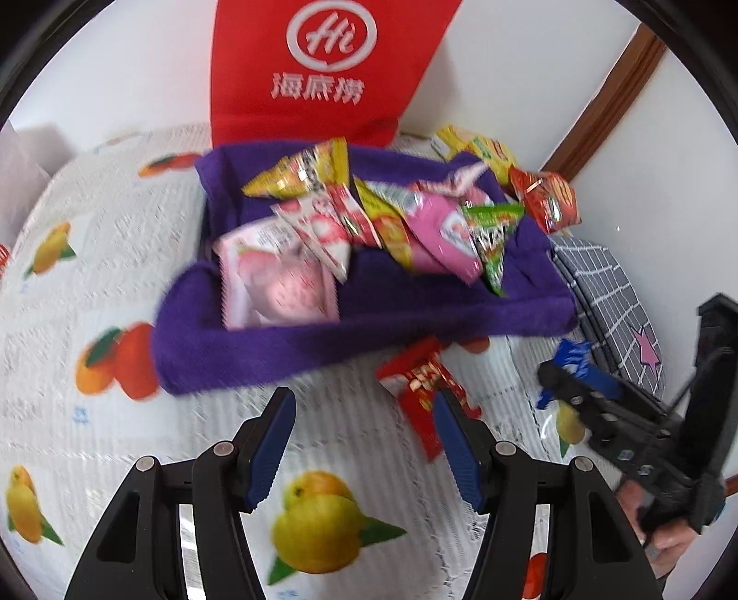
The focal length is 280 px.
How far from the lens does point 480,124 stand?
40.6 cm

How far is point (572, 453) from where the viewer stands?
0.190 meters

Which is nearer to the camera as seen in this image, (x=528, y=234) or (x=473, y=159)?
(x=528, y=234)

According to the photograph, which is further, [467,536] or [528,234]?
[528,234]

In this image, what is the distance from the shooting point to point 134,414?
0.123 metres

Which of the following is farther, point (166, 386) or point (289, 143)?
point (289, 143)

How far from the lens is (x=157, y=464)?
60 mm

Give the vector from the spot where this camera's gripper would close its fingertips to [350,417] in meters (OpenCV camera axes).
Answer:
(-0.008, 0.024, 0.036)

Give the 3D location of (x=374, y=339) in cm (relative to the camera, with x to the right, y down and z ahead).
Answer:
(0.6, 1.1, 16.6)

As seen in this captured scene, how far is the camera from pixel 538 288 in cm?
26.5

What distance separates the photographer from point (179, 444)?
0.126 m

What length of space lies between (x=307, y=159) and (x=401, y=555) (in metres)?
0.286

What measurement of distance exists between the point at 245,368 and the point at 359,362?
73 mm

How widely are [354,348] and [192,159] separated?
28.6 centimetres

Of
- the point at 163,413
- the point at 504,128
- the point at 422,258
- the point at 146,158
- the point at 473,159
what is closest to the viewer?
the point at 163,413

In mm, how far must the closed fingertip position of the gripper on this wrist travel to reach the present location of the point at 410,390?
45

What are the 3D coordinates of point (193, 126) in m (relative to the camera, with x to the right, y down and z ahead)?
(-0.241, -0.275, 0.277)

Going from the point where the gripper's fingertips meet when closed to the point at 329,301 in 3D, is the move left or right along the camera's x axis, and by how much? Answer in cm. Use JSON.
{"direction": "left", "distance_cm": 2.2}

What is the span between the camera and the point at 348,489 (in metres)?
0.144

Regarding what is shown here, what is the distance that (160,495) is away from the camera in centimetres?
5.2

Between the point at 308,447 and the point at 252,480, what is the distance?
90 millimetres

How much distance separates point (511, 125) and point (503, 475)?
1.992ft

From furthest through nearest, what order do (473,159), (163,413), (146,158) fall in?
(473,159) > (146,158) > (163,413)

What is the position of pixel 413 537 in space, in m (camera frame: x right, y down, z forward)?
(0.030, 0.132, 0.135)

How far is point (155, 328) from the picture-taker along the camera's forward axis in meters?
0.125

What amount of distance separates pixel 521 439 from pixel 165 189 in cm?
39.5

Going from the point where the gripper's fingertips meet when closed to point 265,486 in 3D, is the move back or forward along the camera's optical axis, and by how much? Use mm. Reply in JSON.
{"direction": "back", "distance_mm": 59}
